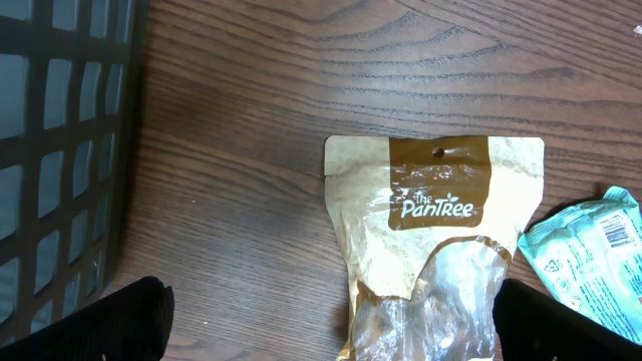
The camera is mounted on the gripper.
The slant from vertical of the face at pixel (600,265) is 84°.
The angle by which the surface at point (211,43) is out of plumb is 90°.
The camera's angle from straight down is 16°.
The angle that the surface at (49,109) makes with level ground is 83°.
